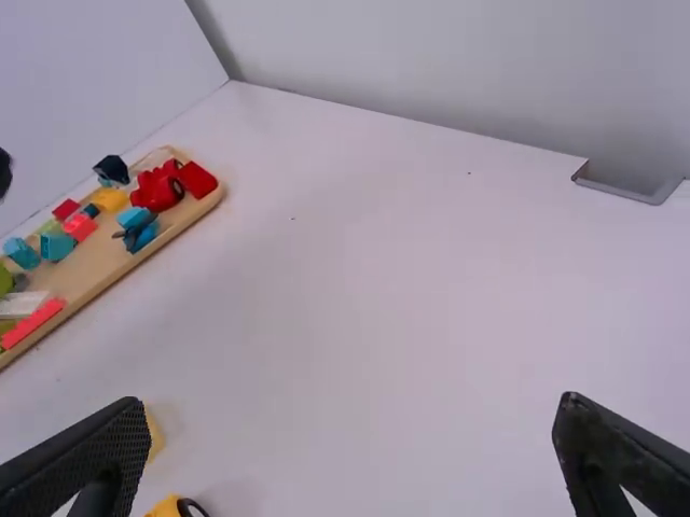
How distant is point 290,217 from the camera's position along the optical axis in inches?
17.04

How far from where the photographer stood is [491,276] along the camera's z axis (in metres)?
0.292

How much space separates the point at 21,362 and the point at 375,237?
388 mm

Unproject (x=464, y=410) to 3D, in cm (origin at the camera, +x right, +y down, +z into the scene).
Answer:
(6.6, 8.3, 23.7)

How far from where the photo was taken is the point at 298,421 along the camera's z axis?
0.270 meters

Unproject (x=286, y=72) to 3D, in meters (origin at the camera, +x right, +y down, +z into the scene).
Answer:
(-0.097, -0.309, 0.682)

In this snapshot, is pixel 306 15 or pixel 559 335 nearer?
pixel 559 335

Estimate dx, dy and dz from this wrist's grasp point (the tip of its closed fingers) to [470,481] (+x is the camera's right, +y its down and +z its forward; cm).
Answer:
(6.2, 7.5, 11.7)

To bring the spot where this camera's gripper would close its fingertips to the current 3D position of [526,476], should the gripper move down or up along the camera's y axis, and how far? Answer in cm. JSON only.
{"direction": "down", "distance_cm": 6.9}

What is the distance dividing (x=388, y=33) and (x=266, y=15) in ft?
0.845

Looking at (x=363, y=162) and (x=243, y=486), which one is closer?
(x=243, y=486)

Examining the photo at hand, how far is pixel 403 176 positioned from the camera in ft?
1.342

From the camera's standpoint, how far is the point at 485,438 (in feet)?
0.730

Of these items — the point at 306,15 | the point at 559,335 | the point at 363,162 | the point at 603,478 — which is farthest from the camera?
the point at 306,15

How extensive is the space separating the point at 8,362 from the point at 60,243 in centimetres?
17.3

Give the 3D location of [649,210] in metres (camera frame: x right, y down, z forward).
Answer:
(0.204, -0.036, 0.281)

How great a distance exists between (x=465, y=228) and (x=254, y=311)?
0.185 meters

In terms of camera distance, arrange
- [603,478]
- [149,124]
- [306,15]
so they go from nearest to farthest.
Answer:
[603,478]
[306,15]
[149,124]

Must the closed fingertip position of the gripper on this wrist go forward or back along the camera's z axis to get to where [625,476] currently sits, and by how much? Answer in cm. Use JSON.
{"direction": "back", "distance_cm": 2.4}

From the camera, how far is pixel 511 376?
0.240 m

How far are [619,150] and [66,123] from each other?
770 mm

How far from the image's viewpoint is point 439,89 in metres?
0.446

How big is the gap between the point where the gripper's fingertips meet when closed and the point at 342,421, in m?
0.176

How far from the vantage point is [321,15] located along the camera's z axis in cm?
51.2

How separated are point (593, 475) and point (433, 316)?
0.206 metres

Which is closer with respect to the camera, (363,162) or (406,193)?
(406,193)

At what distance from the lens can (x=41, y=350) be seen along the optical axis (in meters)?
0.433
